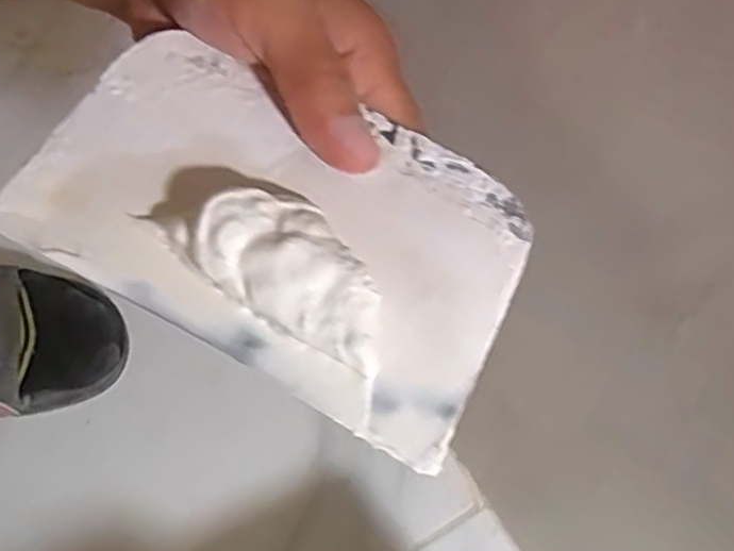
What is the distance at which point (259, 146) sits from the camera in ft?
0.72

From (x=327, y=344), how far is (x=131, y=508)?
347mm

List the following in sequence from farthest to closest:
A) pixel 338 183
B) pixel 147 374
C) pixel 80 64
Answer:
pixel 80 64 → pixel 147 374 → pixel 338 183

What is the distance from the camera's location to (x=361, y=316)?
190mm

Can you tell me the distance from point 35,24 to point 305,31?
0.61 meters

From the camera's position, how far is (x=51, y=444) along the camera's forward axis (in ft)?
1.61

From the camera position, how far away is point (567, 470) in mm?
386

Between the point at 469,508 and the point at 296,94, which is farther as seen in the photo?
the point at 469,508

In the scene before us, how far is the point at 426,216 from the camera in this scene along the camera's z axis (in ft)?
0.71

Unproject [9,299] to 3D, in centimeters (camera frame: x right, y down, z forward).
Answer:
(-25.0, 1.7, 48.7)

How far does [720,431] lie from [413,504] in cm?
26.4

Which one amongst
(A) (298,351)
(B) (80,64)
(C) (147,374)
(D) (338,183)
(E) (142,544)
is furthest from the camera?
(B) (80,64)

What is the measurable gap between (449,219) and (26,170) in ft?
0.42

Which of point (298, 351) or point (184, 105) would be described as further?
point (184, 105)

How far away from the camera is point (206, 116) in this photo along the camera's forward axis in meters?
0.22

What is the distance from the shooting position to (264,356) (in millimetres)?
194

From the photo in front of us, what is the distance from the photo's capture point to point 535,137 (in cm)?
25.0

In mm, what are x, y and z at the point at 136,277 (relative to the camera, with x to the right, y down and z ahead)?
(-65, 0, 197)

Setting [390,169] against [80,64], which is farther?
[80,64]

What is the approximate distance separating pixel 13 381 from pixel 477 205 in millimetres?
373

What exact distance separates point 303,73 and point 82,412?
38.1 cm

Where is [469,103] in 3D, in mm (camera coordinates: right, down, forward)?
(39, -66, 265)

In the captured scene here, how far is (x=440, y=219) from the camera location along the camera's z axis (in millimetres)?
216
